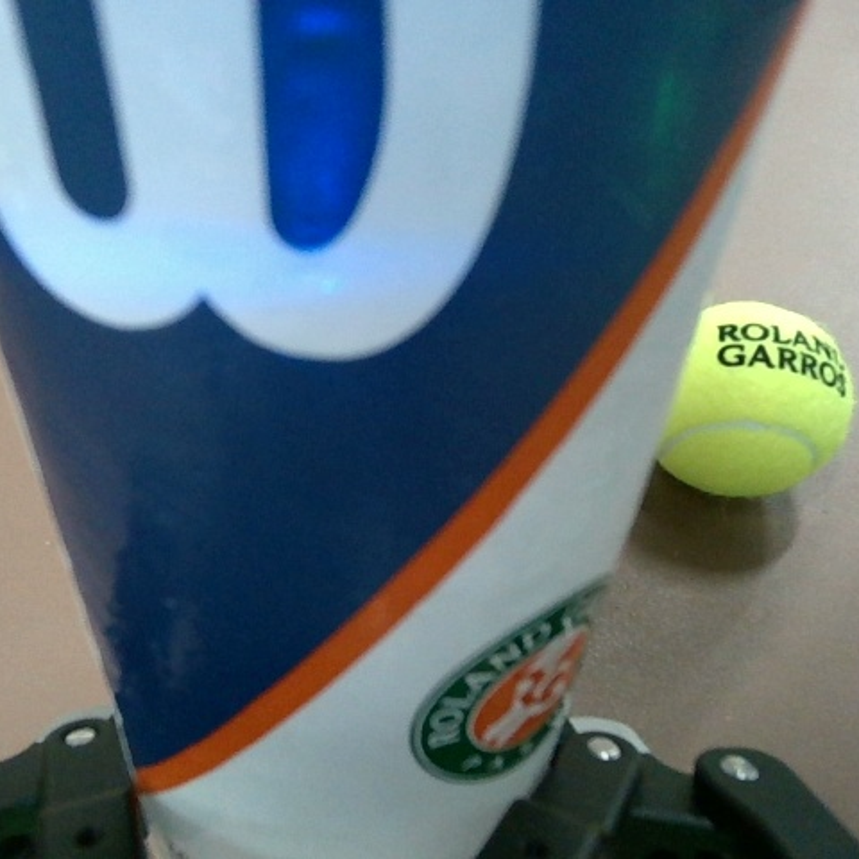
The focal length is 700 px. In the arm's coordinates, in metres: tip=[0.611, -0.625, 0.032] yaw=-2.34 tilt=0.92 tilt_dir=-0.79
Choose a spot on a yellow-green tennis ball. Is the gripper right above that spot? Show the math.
Yellow-green tennis ball: at (766, 394)
Going straight down, the gripper lands at: (352, 757)
Error right in the picture ≈ 0.127 m
Error up in the picture ≈ 0.084 m
Picture right, in the arm's axes = (cos(yaw), sin(yaw)) = (cos(-2.34), sin(-2.34)) = (-0.696, -0.718)
Picture up, in the arm's axes = (-sin(yaw), cos(yaw)) = (0.718, -0.696)
Move = error right × picture right + error up × picture up = 0.127 × (-0.696, -0.718) + 0.084 × (0.718, -0.696) = (-0.028, -0.150) m
Goal = tip + move = (0.611, -0.625) + (-0.028, -0.150) = (0.583, -0.775) m
Length of the move = √((-0.028)² + (-0.150)²) = 0.153 m
Lined up (within 0.02 m)? 0.153 ≥ 0.02, so no
